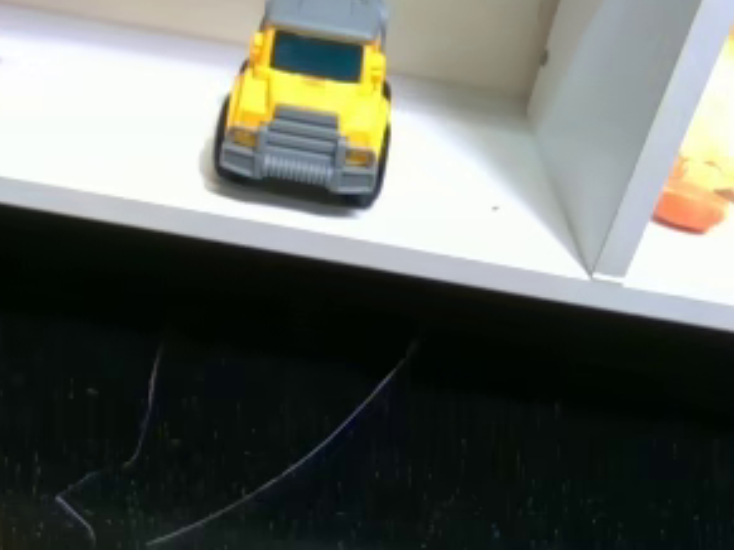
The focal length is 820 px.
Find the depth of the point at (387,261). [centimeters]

30.4 centimeters

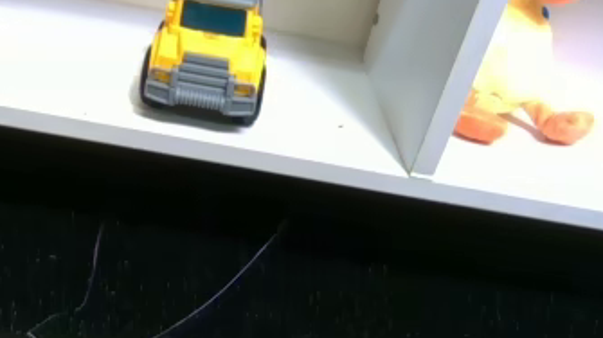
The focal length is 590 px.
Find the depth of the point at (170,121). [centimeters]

30.2 centimeters

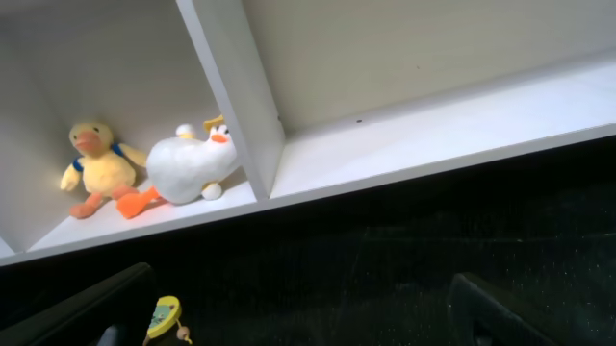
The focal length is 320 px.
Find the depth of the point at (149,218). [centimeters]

35.6 centimeters

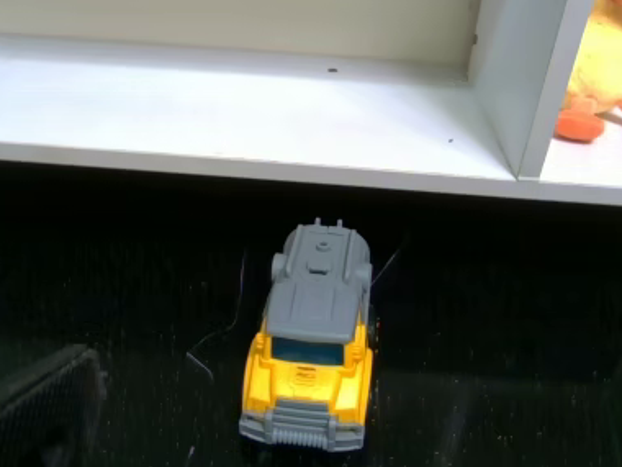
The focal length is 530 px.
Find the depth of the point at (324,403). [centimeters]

23.0 centimeters

